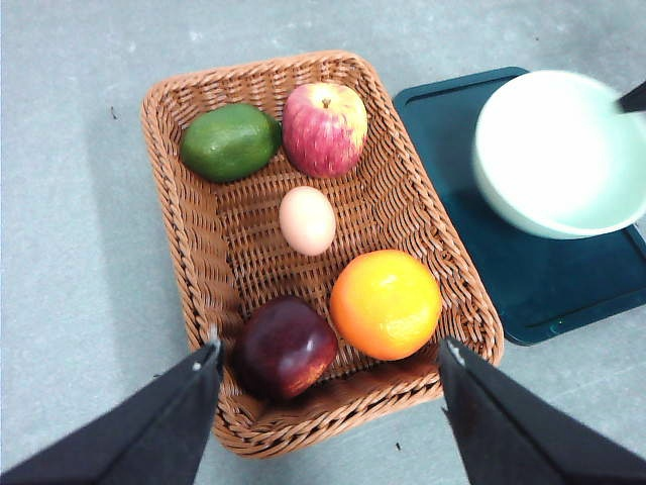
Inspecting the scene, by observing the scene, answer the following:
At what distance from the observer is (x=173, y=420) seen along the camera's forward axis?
9.2 cm

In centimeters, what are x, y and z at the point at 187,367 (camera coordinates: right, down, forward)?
(-3.5, 2.9, 10.7)

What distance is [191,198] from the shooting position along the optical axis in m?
0.354

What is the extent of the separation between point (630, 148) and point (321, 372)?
308 mm

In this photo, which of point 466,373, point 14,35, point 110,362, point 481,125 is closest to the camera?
point 466,373

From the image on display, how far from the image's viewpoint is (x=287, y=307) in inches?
11.65

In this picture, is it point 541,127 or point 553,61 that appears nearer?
point 541,127

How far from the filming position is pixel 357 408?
27.6cm

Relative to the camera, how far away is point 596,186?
0.387 meters

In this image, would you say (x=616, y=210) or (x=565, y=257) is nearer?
(x=616, y=210)

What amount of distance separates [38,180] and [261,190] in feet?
0.629

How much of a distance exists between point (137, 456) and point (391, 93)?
44.6cm

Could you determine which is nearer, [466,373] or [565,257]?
[466,373]

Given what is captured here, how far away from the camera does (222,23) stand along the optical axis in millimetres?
497

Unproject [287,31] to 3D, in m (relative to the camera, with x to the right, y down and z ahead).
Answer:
(-0.053, -0.228, 0.499)

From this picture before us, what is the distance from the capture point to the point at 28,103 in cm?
43.2

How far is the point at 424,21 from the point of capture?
0.526 m

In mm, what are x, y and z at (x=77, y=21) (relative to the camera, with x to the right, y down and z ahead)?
(-271, -231, 482)

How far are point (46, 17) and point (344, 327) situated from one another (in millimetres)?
460

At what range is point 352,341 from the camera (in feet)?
1.022

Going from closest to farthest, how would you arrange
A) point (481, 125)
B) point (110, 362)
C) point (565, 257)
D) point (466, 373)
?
point (466, 373), point (110, 362), point (481, 125), point (565, 257)

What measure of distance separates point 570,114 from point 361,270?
244mm

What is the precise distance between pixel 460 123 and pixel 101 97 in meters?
0.351
